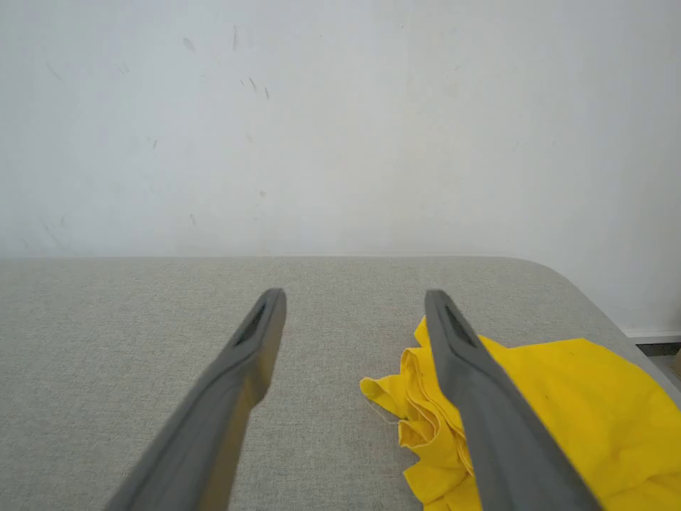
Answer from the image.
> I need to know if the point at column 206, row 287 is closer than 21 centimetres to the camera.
nope
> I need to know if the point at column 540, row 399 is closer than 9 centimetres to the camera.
nope
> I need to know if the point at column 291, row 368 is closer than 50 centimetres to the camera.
yep
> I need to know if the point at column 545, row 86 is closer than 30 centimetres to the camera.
nope
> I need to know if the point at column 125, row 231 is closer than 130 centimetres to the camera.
yep
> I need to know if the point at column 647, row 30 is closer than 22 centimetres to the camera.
nope
